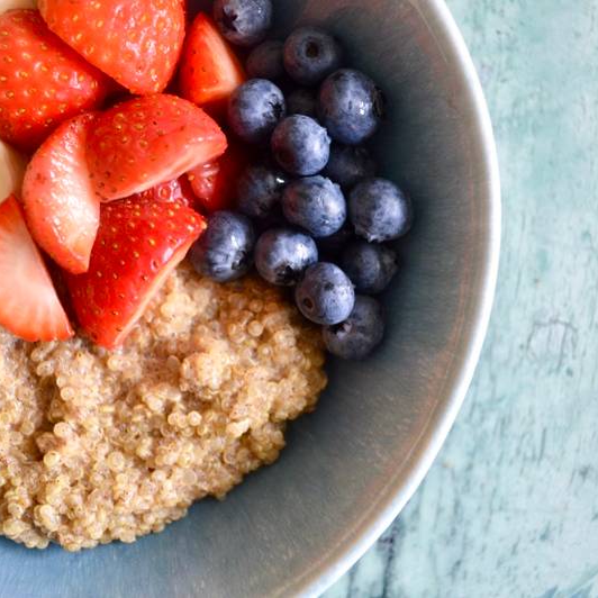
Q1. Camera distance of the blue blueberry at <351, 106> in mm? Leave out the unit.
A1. 282

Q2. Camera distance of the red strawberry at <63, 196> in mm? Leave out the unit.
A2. 281

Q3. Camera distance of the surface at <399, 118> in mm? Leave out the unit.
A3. 291

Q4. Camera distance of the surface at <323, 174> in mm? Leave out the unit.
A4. 289

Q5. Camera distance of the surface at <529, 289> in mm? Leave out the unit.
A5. 325

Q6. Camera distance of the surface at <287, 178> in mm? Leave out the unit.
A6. 286

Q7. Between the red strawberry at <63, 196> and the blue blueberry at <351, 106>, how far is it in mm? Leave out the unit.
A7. 61

